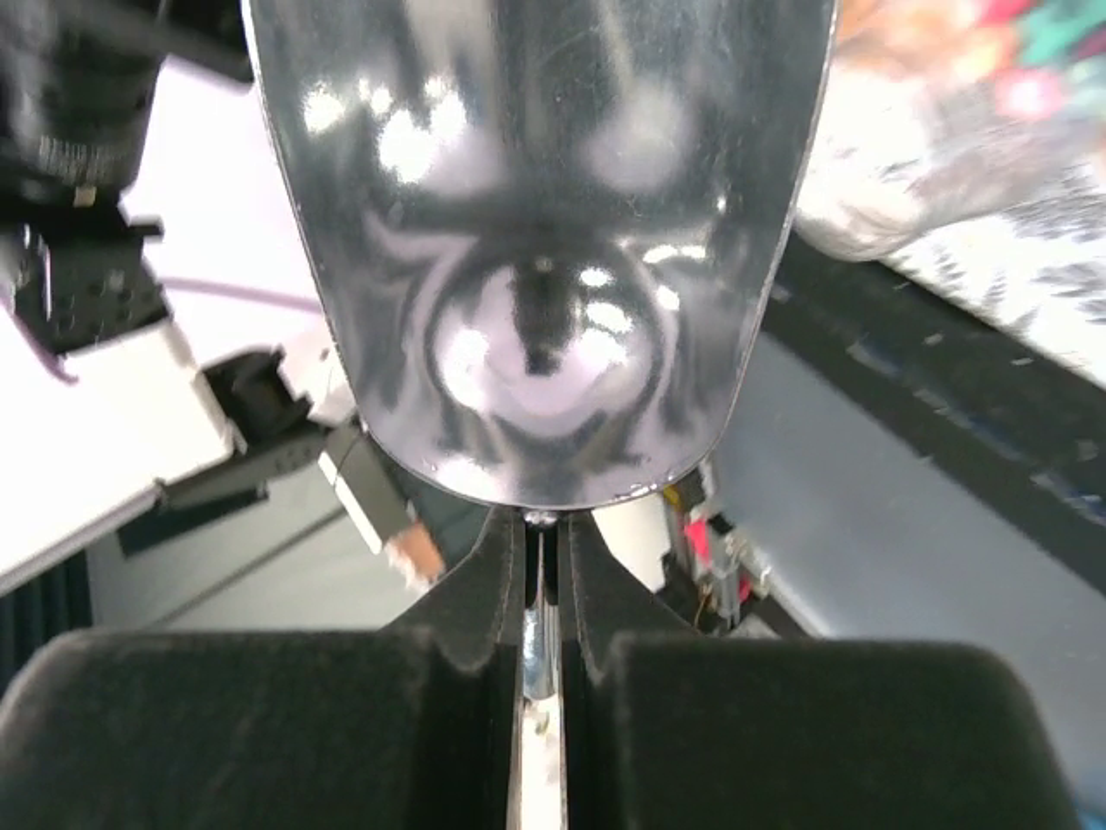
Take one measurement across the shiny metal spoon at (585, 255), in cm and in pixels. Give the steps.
True span ≈ 6.3 cm
Edge pixels: (310, 255), (778, 255)
Span in the image = 778 - 310 = 468 px
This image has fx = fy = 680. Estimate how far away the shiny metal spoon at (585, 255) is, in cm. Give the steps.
Distance = focal length · true span / span in the image = 680 · 6.3 / 468 = 9.2 cm
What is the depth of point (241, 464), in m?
0.501
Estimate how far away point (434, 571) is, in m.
2.639
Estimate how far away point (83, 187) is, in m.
0.269
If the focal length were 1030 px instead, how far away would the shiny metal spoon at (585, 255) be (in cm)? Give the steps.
Distance = focal length · true span / span in the image = 1030 · 6.3 / 468 = 13.9 cm
